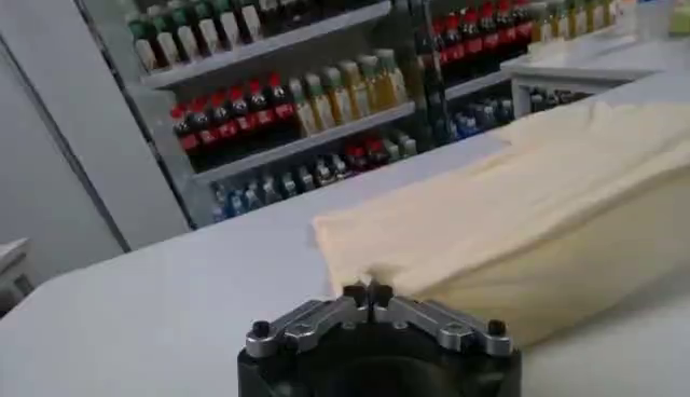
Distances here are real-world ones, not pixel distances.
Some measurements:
**Question:** Pixel (574, 186) is how far from pixel (73, 230)?
**Answer:** Around 227.2 cm

**Question:** Which of the two, pixel (485, 64) or pixel (68, 255), is further from the camera?
**Answer:** Pixel (68, 255)

**Question:** Hey, which is nearer the camera, pixel (57, 329) or pixel (73, 230)?
**Answer:** Pixel (57, 329)

